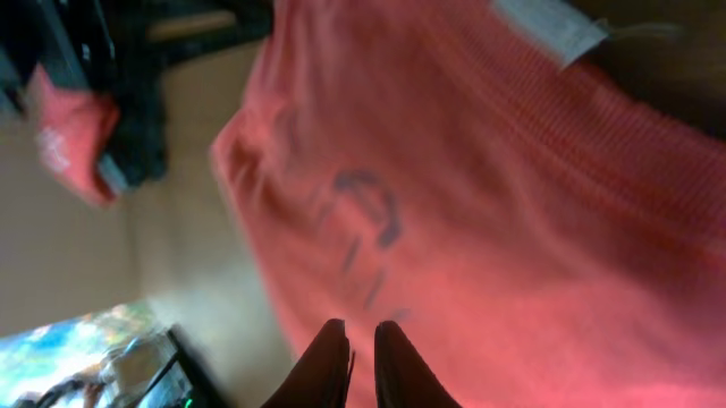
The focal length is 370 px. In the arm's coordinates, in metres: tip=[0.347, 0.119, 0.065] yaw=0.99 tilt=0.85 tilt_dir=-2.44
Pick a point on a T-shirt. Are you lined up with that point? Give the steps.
T-shirt: at (474, 202)
Where the gripper would land, going straight down: (496, 267)
Gap right in the picture ≈ -0.012 m
Gap up in the picture ≈ 0.023 m
Picture right, in the arm's axes = (cos(yaw), sin(yaw)) = (cos(0.99), sin(0.99)) = (0.549, 0.836)
Picture up, in the arm's axes = (-sin(yaw), cos(yaw)) = (-0.836, 0.549)
Move = gap right × picture right + gap up × picture up = -0.012 × (0.549, 0.836) + 0.023 × (-0.836, 0.549) = (-0.026, 0.003) m
Target = tip + move = (0.347, 0.119) + (-0.026, 0.003) = (0.321, 0.122) m
Length of the move = √((-0.026)² + 0.003²) = 0.026 m
Lined up (within 0.02 m)? 0.026 ≥ 0.02, so no
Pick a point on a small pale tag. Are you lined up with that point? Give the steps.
Small pale tag: at (560, 28)
Where the gripper would land, going straight down: (496, 267)
Gap right in the picture ≈ 0.014 m
Gap up in the picture ≈ 0.084 m
Picture right, in the arm's axes = (cos(yaw), sin(yaw)) = (cos(0.99), sin(0.99)) = (0.549, 0.836)
Picture up, in the arm's axes = (-sin(yaw), cos(yaw)) = (-0.836, 0.549)
Move = gap right × picture right + gap up × picture up = 0.014 × (0.549, 0.836) + 0.084 × (-0.836, 0.549) = (-0.063, 0.058) m
Target = tip + move = (0.347, 0.119) + (-0.063, 0.058) = (0.284, 0.177) m
Length of the move = √((-0.063)² + 0.058²) = 0.086 m
Lined up (within 0.02 m)? 0.086 ≥ 0.02, so no
